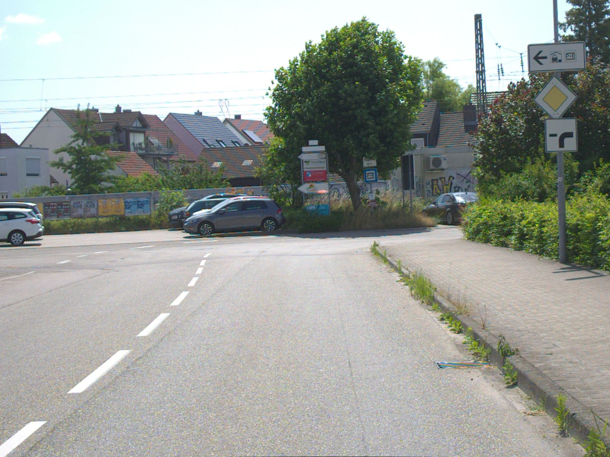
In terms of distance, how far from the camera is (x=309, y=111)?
5551 centimetres

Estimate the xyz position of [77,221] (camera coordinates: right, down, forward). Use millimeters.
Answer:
(-10910, -350, 62934)

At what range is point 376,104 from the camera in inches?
2164

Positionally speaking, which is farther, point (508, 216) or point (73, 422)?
point (508, 216)

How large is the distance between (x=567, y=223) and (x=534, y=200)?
26.2 ft

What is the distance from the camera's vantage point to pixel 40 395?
423 inches

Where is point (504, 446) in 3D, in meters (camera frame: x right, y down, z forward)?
(1.22, 1.32, 7.97)

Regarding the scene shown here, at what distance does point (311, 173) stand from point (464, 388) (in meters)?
47.3

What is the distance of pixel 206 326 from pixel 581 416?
27.2 ft

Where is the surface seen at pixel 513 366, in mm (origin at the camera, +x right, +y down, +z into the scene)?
(1776, 1164, 11095)

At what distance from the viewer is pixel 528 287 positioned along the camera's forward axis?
60.6ft

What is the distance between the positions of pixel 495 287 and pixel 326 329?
180 inches

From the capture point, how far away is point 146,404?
32.6 ft

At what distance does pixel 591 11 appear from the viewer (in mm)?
41567

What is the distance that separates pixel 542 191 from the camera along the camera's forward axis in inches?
1330

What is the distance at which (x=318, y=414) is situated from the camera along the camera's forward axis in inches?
372

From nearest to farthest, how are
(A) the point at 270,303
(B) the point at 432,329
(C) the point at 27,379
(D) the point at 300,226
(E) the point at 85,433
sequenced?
1. (E) the point at 85,433
2. (C) the point at 27,379
3. (B) the point at 432,329
4. (A) the point at 270,303
5. (D) the point at 300,226

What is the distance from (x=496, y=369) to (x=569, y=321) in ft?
8.24

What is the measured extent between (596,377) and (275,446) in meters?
2.87

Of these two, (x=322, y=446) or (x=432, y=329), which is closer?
(x=322, y=446)

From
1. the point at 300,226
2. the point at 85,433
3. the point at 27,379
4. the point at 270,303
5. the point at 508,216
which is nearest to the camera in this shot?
the point at 85,433

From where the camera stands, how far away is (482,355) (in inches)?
493

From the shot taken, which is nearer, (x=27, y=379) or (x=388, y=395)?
(x=388, y=395)
